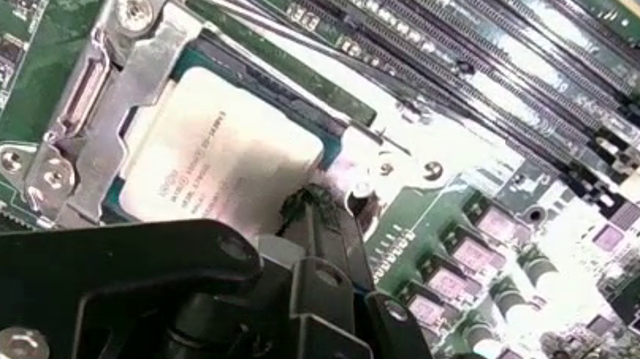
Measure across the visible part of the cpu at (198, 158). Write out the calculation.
Physical size ≈ 4.0 cm
Opposite edges: (147, 123), (276, 212)
Size in the image = sqrt((276 - 147)^2 + (212 - 123)^2) = 157 px
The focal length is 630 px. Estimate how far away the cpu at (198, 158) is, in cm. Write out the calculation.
Distance = focal length * physical size / size in the image = 630 * 4.0 / 157 = 16.1 cm
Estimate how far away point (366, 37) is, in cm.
14.6
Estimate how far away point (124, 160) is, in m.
0.157
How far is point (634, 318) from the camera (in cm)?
17.4
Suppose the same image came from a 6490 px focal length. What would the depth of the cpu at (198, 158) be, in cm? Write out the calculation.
Distance = focal length * physical size / size in the image = 6490 * 4.0 / 157 = 165.4 cm
